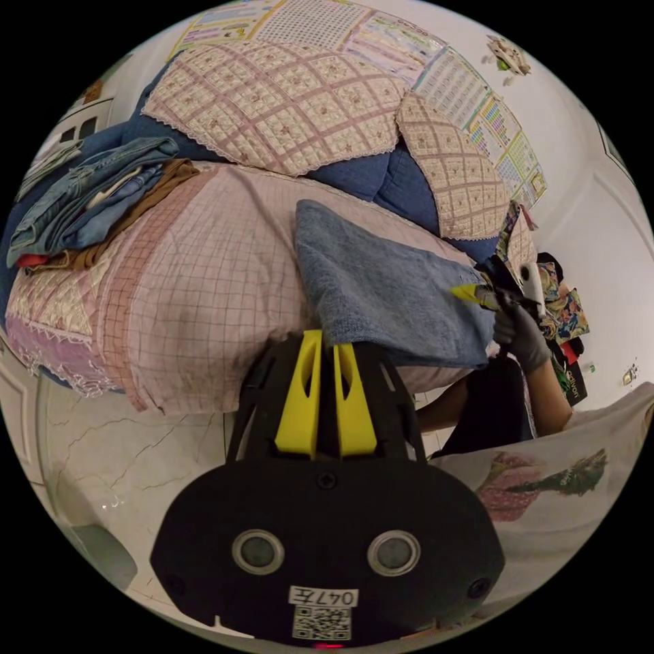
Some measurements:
i need the depth for point x=437, y=191 -> 98.3 cm.
Camera distance of point x=221, y=325? -> 30.7 cm.
How far is point x=239, y=370 from where the picture was taken? -> 33.7 cm.
How far away does point x=236, y=370 sit from the point where this was shot? -> 33.2 cm.
How far is point x=239, y=370 from point x=379, y=232? -> 79.1 cm.
Depth-wise, how much farther is point x=379, y=232 than point x=271, y=237? -> 33.8 cm.
